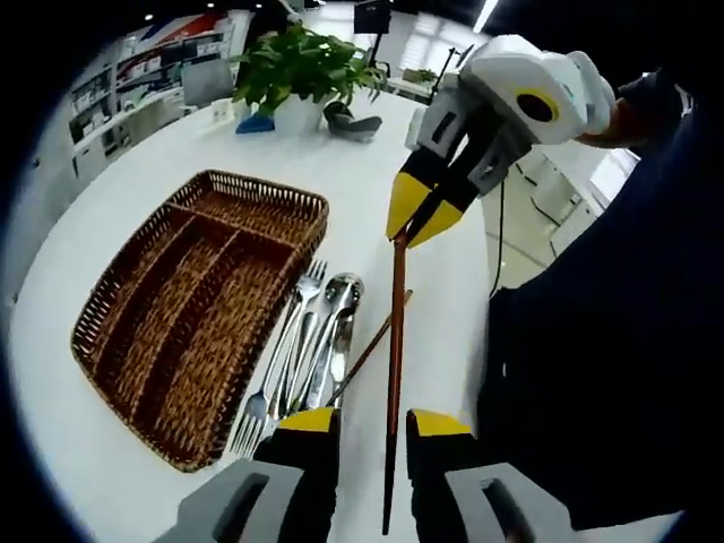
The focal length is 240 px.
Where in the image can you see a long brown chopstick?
(396, 328)

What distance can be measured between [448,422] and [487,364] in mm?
237

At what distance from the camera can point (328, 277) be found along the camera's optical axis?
295 millimetres

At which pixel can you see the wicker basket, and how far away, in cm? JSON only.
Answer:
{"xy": [244, 182], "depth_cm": 29.7}

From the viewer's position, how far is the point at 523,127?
0.109 meters

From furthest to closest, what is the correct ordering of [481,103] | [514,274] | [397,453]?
[514,274]
[397,453]
[481,103]

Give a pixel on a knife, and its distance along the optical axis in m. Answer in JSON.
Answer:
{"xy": [311, 339], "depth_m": 0.247}

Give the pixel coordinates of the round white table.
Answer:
(135, 158)

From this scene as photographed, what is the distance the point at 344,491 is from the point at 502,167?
311mm

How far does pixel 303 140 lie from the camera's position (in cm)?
49.2

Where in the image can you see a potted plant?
[301,68]

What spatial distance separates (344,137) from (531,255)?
1.860m

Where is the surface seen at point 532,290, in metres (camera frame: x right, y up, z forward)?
(0.189, 0.004, 0.242)

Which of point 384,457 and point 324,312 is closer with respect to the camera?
point 384,457

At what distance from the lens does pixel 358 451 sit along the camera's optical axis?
0.196 meters

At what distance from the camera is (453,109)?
115 millimetres

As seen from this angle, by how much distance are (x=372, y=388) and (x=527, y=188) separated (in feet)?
12.484

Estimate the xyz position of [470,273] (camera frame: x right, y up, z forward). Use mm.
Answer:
(156, 33, 370)

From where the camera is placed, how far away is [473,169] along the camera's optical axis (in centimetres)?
14.3

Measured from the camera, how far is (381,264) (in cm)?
33.0

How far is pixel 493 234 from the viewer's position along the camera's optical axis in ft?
5.582

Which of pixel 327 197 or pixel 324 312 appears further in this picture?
pixel 327 197
